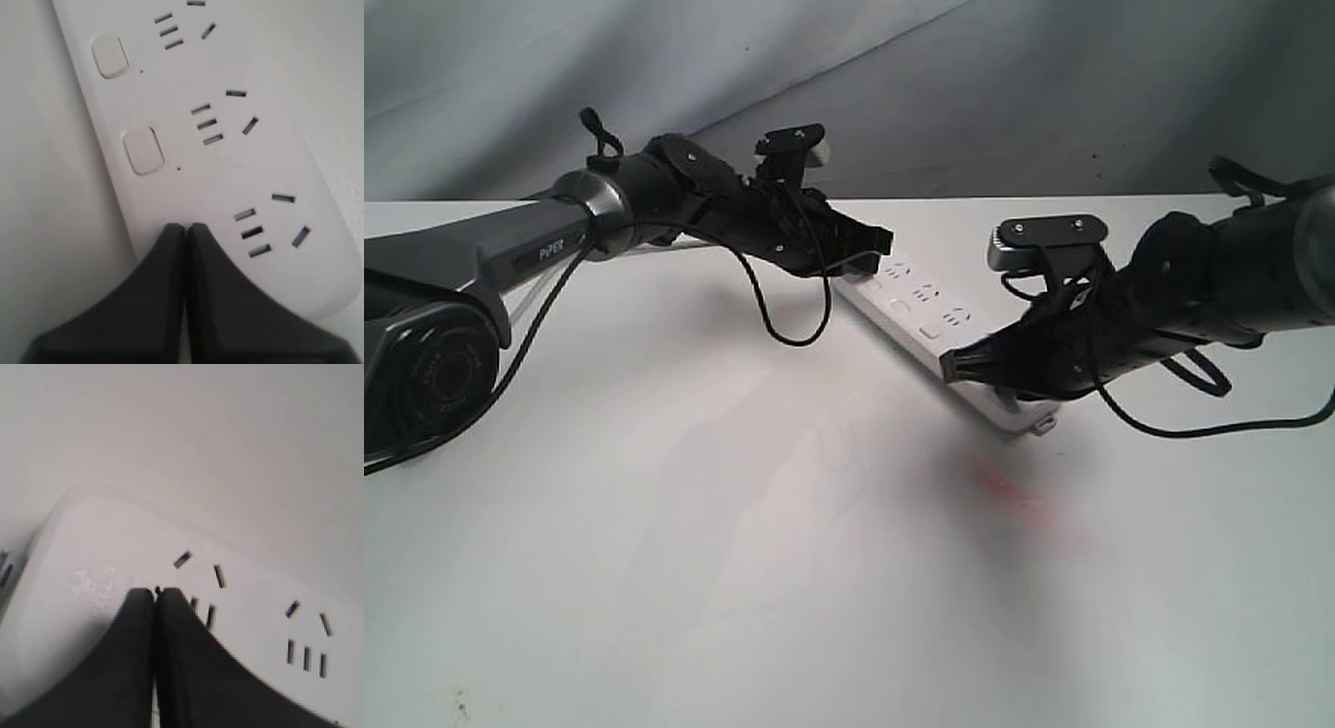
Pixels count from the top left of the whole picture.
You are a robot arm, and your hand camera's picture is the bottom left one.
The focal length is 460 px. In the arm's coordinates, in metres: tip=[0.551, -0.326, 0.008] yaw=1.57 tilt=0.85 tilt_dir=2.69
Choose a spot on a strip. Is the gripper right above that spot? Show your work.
Strip: pixel (83, 540)
Going straight down, the gripper lands at: (98, 657)
Gap right in the picture ≈ -0.015 m
Gap up in the picture ≈ 0.031 m
Picture right, in the arm's axes = (cos(yaw), sin(yaw)) = (cos(1.57), sin(1.57)) = (0.001, 1.000)
Picture up, in the arm's axes = (-sin(yaw), cos(yaw)) = (-1.000, 0.001)
Move = gap right * picture right + gap up * picture up = -0.015 * (0.001, 1.000) + 0.031 * (-1.000, 0.001) = (-0.031, -0.015) m
New position = tip + move = (0.551, -0.326) + (-0.031, -0.015) = (0.520, -0.341) m
Distance to move = sqrt((-0.031)^2 + (-0.015)^2) = 0.034 m
Lined up (within 0.02 m)? 0.034 >= 0.02, so no
